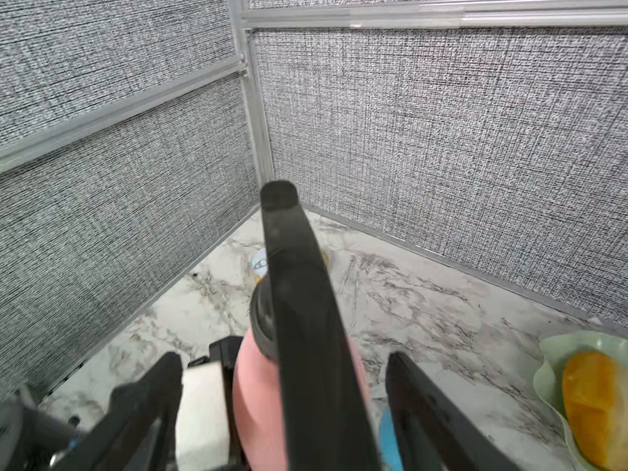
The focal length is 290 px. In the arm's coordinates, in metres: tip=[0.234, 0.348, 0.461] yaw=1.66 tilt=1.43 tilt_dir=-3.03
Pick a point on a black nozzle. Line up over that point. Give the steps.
Black nozzle: pixel (295, 291)
Where the gripper would land: (287, 371)
Error right in the image ≈ 0.006 m
Error up in the image ≈ 0.000 m
Image right, in the arm's axes = (cos(yaw), sin(yaw)) = (cos(1.66), sin(1.66)) = (-0.089, 0.996)
Image up, in the arm's axes = (-sin(yaw), cos(yaw)) = (-0.996, -0.089)
Move = error right × image right + error up × image up = 0.006 × (-0.089, 0.996) + 0.000 × (-0.996, -0.089) = (-0.001, 0.006) m
New position = tip + move = (0.234, 0.348) + (-0.001, 0.006) = (0.233, 0.354) m
Length of the move = √((-0.001)² + 0.006²) = 0.006 m
Already lined up (within 0.02 m)? 0.006 < 0.02, so yes
